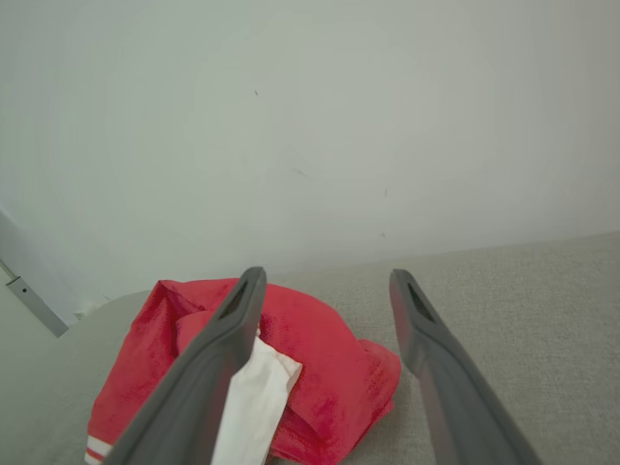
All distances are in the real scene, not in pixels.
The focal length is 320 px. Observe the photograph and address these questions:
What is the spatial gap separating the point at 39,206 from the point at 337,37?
1.017m

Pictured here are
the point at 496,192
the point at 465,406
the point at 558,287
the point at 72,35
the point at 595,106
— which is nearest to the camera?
the point at 465,406

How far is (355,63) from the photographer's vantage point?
52.5cm

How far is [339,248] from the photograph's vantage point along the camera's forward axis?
69.6cm

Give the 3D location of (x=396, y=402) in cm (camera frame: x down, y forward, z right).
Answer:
(12.2, 21.5, 6.2)

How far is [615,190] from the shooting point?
463mm

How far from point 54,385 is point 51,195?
73.9 centimetres

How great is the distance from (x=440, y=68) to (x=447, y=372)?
527mm

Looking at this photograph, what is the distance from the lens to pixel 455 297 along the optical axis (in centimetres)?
28.6

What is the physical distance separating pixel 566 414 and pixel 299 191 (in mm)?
562

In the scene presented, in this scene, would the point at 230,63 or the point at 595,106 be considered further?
the point at 230,63

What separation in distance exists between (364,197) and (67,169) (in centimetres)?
79.4

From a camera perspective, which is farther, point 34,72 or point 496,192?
point 34,72

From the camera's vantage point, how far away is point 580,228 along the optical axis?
508 mm

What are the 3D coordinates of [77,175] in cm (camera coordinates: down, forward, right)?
(-14.7, 88.1, -61.1)

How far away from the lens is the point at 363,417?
0.186 m

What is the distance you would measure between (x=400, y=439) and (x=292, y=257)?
57.2cm

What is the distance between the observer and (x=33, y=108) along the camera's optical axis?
0.820 metres

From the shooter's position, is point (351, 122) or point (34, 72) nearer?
point (351, 122)

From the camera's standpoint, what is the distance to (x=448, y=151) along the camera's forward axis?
528mm

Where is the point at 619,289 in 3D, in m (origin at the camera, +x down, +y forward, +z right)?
(0.042, 0.219, 0.237)

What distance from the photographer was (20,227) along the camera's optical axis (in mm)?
1097

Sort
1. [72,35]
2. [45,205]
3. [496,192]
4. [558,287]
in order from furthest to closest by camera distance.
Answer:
1. [45,205]
2. [72,35]
3. [496,192]
4. [558,287]
